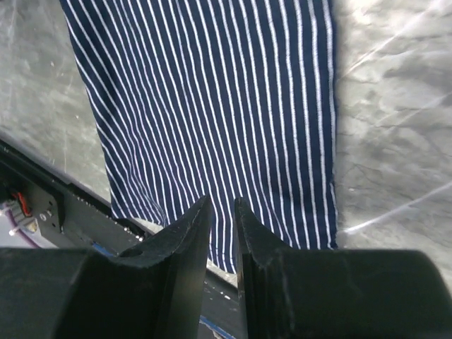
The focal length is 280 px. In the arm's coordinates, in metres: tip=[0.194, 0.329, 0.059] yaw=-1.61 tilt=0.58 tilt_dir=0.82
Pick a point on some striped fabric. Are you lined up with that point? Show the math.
Striped fabric: at (210, 92)
Spot straight below the gripper: (251, 168)
Gap right in the picture ≈ -0.029 m
Gap up in the picture ≈ 0.046 m
Picture right, in the arm's axes = (cos(yaw), sin(yaw)) = (cos(-1.61), sin(-1.61)) = (-0.039, -0.999)
Picture up, in the arm's axes = (-sin(yaw), cos(yaw)) = (0.999, -0.039)
Move = gap right × picture right + gap up × picture up = -0.029 × (-0.039, -0.999) + 0.046 × (0.999, -0.039) = (0.047, 0.027) m
Target = tip + move = (0.194, 0.329) + (0.047, 0.027) = (0.241, 0.356) m
Length of the move = √(0.047² + 0.027²) = 0.054 m
Lined up (within 0.02 m)? 0.054 ≥ 0.02, so no
